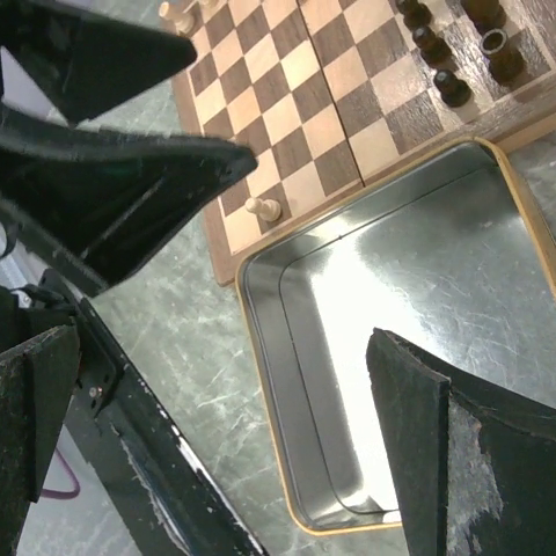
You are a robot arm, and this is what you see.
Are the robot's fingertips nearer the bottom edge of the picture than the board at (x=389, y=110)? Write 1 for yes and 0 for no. 1.
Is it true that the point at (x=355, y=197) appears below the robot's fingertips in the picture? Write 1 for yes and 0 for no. 0.
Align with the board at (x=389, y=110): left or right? Easy: right.
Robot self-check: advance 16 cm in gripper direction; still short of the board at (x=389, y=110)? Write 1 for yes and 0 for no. 1
